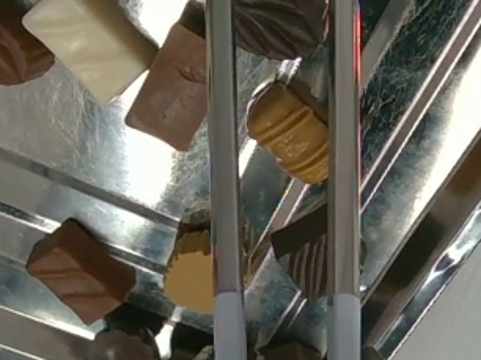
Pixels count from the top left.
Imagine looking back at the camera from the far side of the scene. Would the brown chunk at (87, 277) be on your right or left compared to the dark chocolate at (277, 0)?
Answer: right
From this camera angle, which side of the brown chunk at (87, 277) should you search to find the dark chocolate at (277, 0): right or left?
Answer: right
